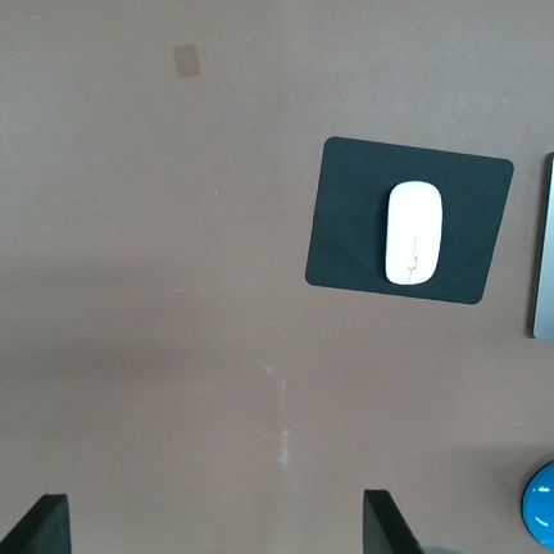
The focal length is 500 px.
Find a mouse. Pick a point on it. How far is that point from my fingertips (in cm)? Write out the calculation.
Where the fingertips would meet: at (219, 501), depth: about 16.4 cm
Mouse: at (416, 201), depth: about 52.8 cm
Forward = object depth - fingertip depth = 52.8 - 16.4 = 36.4 cm
Right of the fingertips: about 18.7 cm
Down from the fingertips: about -18.1 cm
Distance = sqrt(forward^2 + right^2 + down^2) = sqrt(36.4^2 + 18.7^2 + (-18.1)^2) = 44.7 cm
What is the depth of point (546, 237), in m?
0.547
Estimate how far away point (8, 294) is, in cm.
57.9
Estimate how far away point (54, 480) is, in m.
0.647
